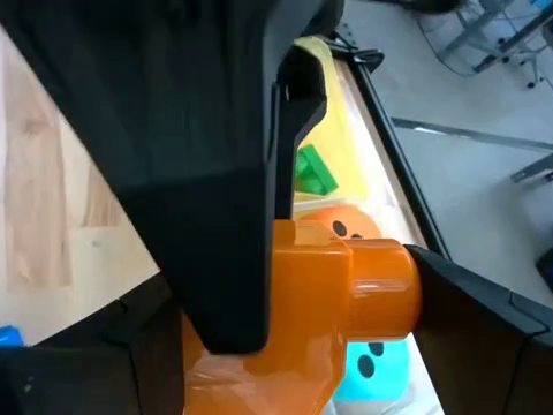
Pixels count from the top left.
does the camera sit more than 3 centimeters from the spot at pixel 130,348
yep

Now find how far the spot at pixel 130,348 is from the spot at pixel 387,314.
approx. 5.6 centimeters

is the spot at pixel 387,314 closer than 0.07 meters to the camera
nope

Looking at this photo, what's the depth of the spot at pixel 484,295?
approx. 7.4 centimeters

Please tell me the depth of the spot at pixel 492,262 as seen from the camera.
approx. 204.8 centimeters

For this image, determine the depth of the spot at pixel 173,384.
approx. 7.9 centimeters

